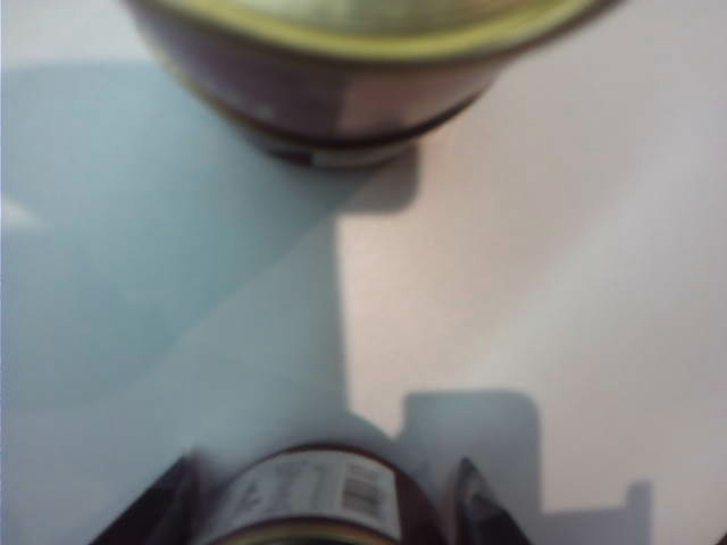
What's the distance from my viewpoint to the spot at pixel <707, 362>? [cm] Answer in a sentence.
The spot at pixel <707, 362> lies at roughly 11.2 cm from the camera.
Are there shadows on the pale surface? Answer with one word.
Yes
Estimate, in the real 3D scene, the distance from the spot at pixel <603, 253> to the can at pixel <310, 499>. [cm] Answer in a sentence.
A string stretched from the spot at pixel <603, 253> to the can at pixel <310, 499> would measure 7.4 cm.
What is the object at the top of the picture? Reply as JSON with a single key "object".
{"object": "can"}
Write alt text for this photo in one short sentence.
A blurry view from a gripper of two cans over a pale surface crossed by shadows.
What's the distance from my viewpoint to the spot at pixel <326, 252>? [cm] Answer in a sentence.
The z-distance from the camera to the spot at pixel <326, 252> is 10.0 cm.
Out of the spot at pixel <690, 332> and the can at pixel <310, 499>, which one is the farther away? Answer in a sentence.
Between the spot at pixel <690, 332> and the can at pixel <310, 499>, the object deeper in the scene is the spot at pixel <690, 332>.
